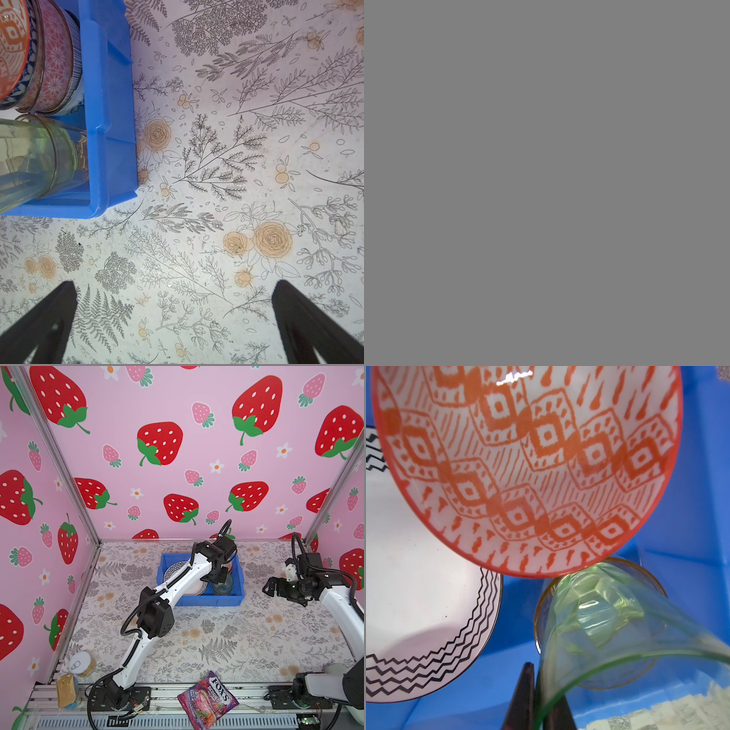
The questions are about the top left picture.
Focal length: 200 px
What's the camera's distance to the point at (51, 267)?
About 34.4 cm.
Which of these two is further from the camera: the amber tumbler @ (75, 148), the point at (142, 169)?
It would be the point at (142, 169).
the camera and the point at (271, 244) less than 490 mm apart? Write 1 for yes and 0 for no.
1
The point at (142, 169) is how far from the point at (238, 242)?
They're about 15.1 cm apart.
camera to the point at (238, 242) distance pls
24.7 cm from the camera.
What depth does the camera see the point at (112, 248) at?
Close to 30.3 cm.
